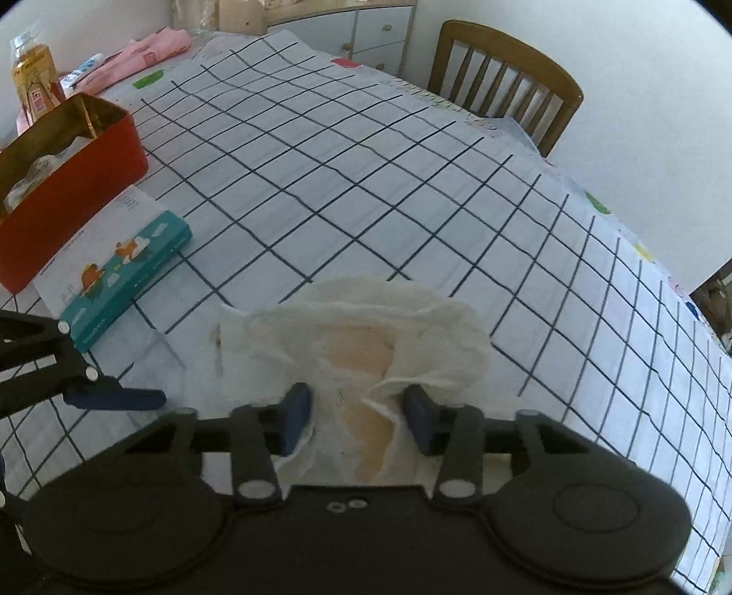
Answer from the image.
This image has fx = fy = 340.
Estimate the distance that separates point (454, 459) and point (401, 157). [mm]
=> Around 284 millimetres.
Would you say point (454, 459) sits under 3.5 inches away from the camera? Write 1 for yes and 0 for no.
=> 1
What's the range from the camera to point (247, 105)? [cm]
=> Close to 31.4 centimetres.
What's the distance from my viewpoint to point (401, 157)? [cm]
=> The camera is 29.0 centimetres from point (401, 157).
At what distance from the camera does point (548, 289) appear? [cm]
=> About 24.0 centimetres from the camera.
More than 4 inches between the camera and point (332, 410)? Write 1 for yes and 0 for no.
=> 1
